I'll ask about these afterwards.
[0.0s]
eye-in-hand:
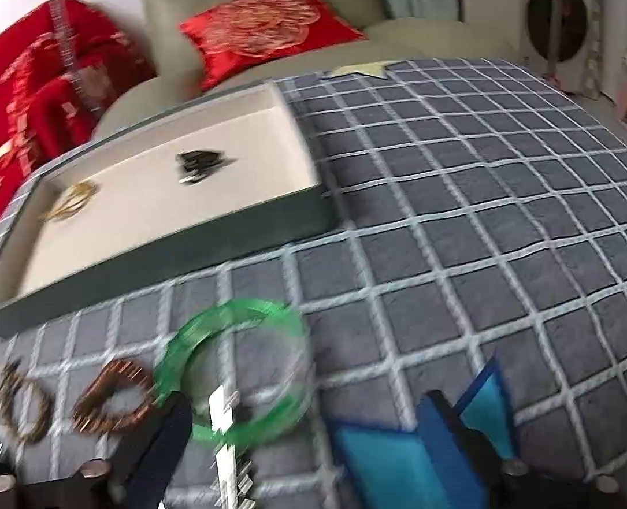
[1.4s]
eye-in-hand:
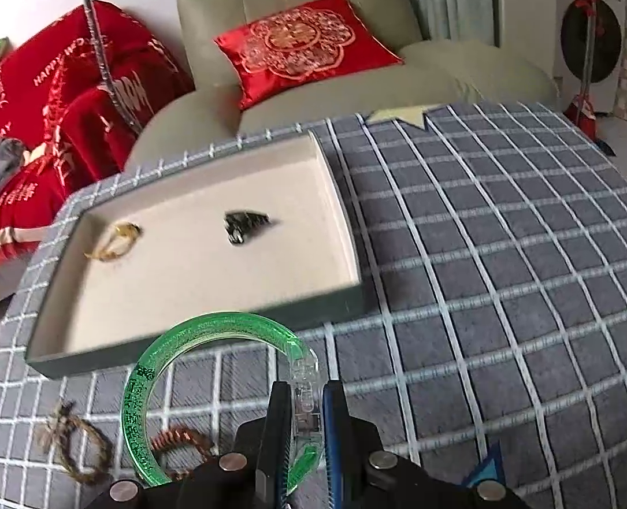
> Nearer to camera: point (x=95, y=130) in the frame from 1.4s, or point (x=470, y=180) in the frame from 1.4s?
Point (x=470, y=180) in the frame from 1.4s
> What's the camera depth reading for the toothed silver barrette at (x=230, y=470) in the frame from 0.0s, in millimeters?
Approximately 129 mm
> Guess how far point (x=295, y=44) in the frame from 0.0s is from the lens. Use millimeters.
Approximately 760 mm
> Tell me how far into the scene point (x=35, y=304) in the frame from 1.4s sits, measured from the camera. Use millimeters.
Approximately 319 mm
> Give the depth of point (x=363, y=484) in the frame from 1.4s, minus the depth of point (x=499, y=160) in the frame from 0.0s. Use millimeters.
-183 mm
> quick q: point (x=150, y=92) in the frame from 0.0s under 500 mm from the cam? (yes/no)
No
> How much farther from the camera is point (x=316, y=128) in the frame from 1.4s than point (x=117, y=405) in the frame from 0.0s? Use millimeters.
272 mm
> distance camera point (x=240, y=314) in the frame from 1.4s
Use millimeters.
Approximately 136 mm
